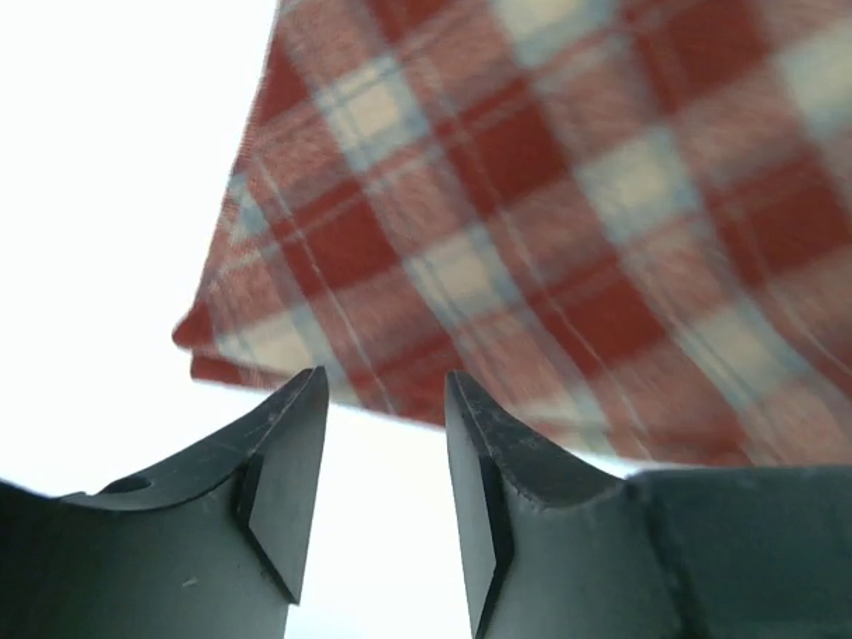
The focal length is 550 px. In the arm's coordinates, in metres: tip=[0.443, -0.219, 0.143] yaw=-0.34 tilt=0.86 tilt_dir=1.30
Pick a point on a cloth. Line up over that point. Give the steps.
Cloth: pixel (565, 187)
Going straight down, the gripper lands at: (417, 341)
Offset right in the picture ≈ 0.073 m
Offset up in the picture ≈ 0.075 m
Picture right, in the arm's axes = (cos(yaw), sin(yaw)) = (cos(-0.34), sin(-0.34)) = (0.943, -0.333)
Picture up, in the arm's axes = (-sin(yaw), cos(yaw)) = (0.333, 0.943)
Move = offset right × picture right + offset up × picture up = 0.073 × (0.943, -0.333) + 0.075 × (0.333, 0.943) = (0.094, 0.046) m
Target = tip + move = (0.443, -0.219) + (0.094, 0.046) = (0.537, -0.173) m
Distance to move = √(0.094² + 0.046²) = 0.105 m
Lined up already (within 0.02 m)? 0.105 ≥ 0.02, so no
